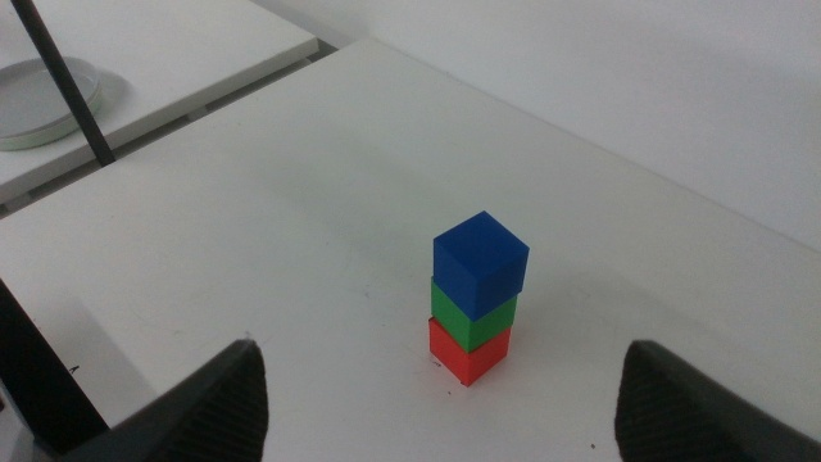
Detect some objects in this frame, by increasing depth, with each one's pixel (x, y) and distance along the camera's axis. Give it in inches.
1. blue cube: [479, 263], 16.1 in
2. green cube: [468, 334], 17.6 in
3. red cube: [467, 367], 18.9 in
4. gray round plate: [33, 113], 29.9 in

